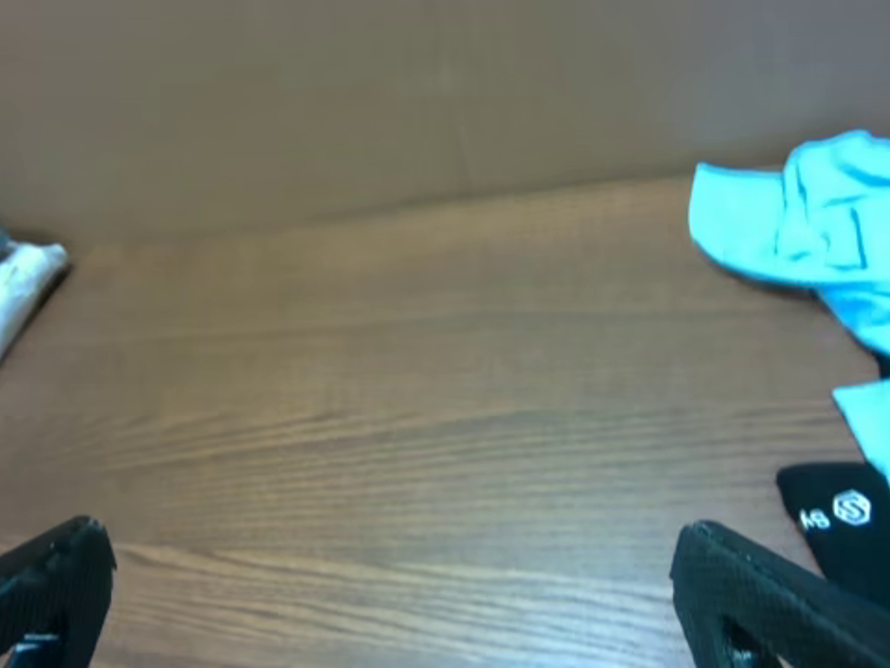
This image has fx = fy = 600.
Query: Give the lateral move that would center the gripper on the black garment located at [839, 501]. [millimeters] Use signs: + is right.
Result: +260
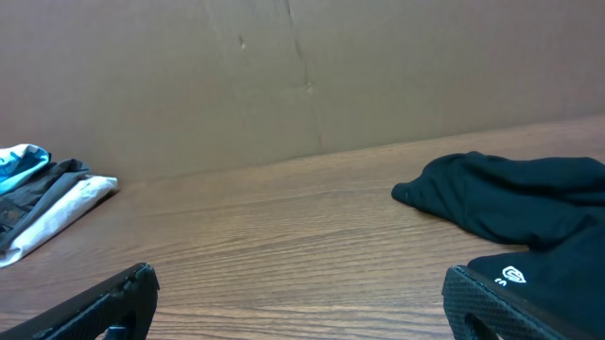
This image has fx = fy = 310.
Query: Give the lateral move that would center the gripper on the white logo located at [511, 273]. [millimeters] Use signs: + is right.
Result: +186
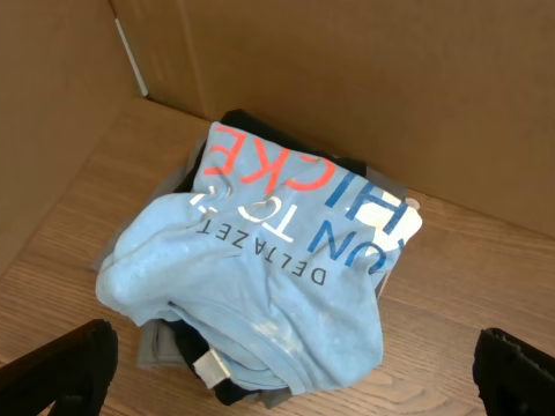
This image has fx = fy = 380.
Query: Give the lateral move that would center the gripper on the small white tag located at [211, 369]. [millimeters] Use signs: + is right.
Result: -76
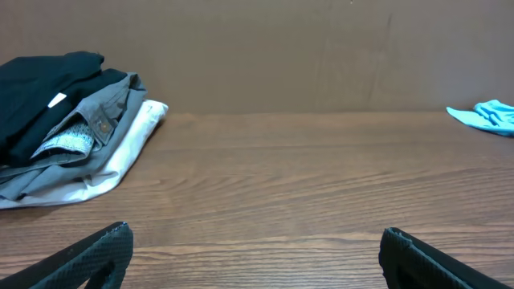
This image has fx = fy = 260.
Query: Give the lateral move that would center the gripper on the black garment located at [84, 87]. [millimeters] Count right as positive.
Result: -248
